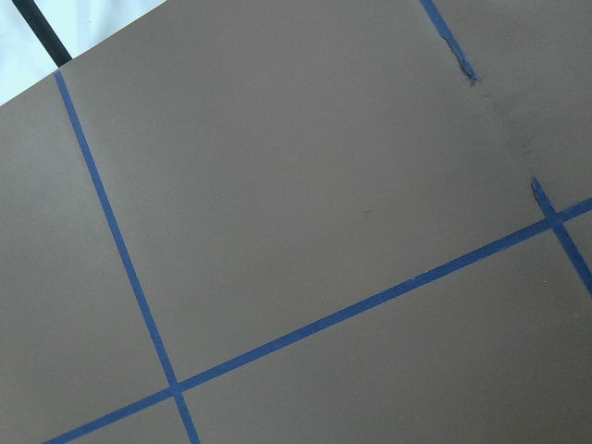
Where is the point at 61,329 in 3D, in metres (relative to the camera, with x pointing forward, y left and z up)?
(0.482, 0.264, -0.118)

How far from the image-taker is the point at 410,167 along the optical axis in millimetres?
411

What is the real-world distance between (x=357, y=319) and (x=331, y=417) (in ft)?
0.315

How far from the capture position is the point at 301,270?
1.399 ft

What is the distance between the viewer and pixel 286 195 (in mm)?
436

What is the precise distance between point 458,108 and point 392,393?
273 mm

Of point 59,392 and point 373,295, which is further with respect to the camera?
point 59,392

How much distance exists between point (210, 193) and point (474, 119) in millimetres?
271

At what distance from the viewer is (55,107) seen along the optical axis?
1.666 ft

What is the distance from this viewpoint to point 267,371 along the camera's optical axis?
0.426 m

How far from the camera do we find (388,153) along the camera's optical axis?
417mm

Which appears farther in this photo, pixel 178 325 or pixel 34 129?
pixel 34 129

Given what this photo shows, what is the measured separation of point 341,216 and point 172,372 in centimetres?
23.8

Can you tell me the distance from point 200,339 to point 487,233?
11.76 inches

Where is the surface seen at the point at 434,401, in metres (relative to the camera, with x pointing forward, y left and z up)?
(0.389, -0.125, -0.161)

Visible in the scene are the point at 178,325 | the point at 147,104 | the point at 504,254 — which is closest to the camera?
the point at 504,254

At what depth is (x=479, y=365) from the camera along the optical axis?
0.383 metres

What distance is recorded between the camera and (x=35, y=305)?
492 millimetres

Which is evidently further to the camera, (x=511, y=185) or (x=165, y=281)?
(x=165, y=281)

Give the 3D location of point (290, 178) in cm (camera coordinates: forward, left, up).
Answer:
(43.6, 0.6, 4.6)

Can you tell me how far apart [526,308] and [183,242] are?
337 millimetres

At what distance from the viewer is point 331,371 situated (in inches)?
16.22

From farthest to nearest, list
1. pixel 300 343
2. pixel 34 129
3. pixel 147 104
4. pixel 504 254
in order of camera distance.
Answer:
pixel 34 129, pixel 147 104, pixel 300 343, pixel 504 254
